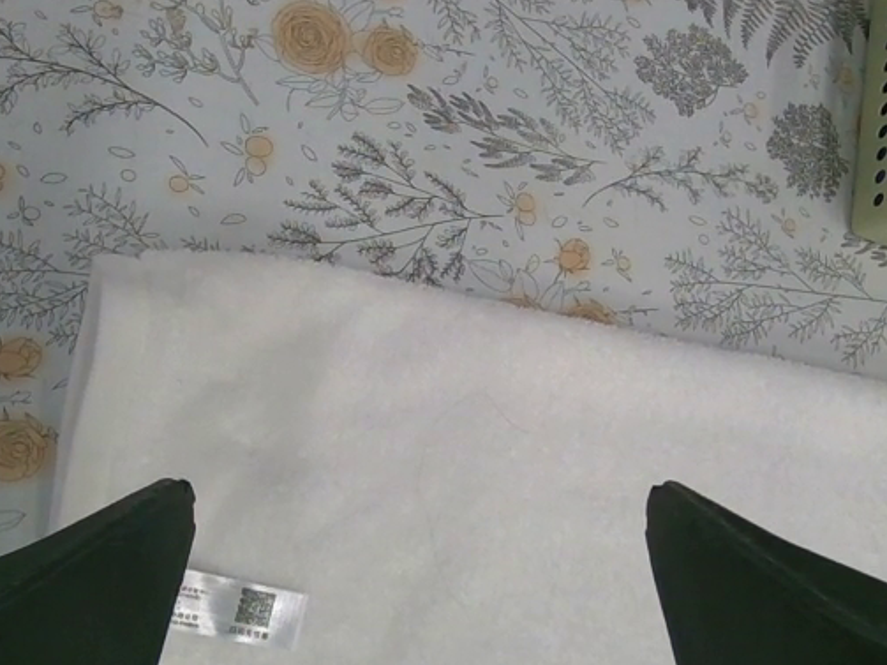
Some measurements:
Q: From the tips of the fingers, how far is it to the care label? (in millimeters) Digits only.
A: 218
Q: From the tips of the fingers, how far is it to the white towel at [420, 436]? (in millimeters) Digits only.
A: 217
